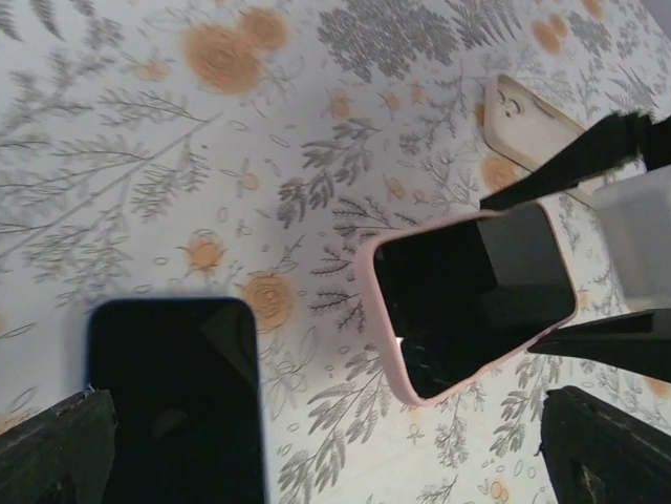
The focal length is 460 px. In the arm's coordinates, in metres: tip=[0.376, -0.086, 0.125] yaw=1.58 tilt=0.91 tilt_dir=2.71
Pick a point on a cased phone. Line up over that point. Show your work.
Cased phone: pixel (529, 130)
Spot straight below the gripper: (199, 420)
Gap right in the picture ≈ 0.259 m
Gap up in the picture ≈ 0.227 m
Picture right, in the arm's axes = (cos(yaw), sin(yaw)) = (cos(1.58), sin(1.58)) = (-0.009, 1.000)
Picture up, in the arm's axes = (-sin(yaw), cos(yaw)) = (-1.000, -0.009)
Move = gap right × picture right + gap up × picture up = 0.259 × (-0.009, 1.000) + 0.227 × (-1.000, -0.009) = (-0.229, 0.257) m
Goal = tip + move = (0.376, -0.086) + (-0.229, 0.257) = (0.147, 0.171) m
Length of the move = √((-0.229)² + 0.257²) = 0.344 m
Lined up already (within 0.02 m)? 0.344 ≥ 0.02, so no
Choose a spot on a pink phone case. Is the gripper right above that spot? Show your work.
Pink phone case: pixel (372, 299)
Spot straight below the gripper: (199, 420)
Gap right in the picture ≈ 0.053 m
Gap up in the picture ≈ 0.045 m
Picture right, in the arm's axes = (cos(yaw), sin(yaw)) = (cos(1.58), sin(1.58)) = (-0.009, 1.000)
Picture up, in the arm's axes = (-sin(yaw), cos(yaw)) = (-1.000, -0.009)
Move = gap right × picture right + gap up × picture up = 0.053 × (-0.009, 1.000) + 0.045 × (-1.000, -0.009) = (-0.045, 0.053) m
Goal = tip + move = (0.376, -0.086) + (-0.045, 0.053) = (0.331, -0.033) m
Length of the move = √((-0.045)² + 0.053²) = 0.070 m
Lined up (within 0.02 m)? 0.070 ≥ 0.02, so no
